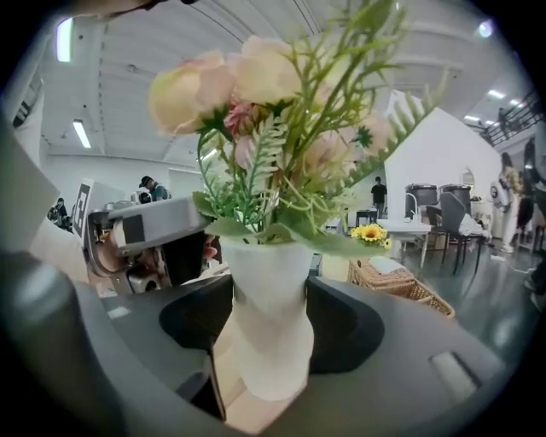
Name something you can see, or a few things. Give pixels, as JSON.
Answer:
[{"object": "white vase", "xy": [269, 328]}]

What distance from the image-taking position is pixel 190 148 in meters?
3.25

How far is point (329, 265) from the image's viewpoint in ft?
1.64

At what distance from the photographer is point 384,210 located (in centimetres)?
336.3

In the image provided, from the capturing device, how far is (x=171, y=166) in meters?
3.74

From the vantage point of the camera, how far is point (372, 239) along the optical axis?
0.43 metres

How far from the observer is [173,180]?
388.6cm
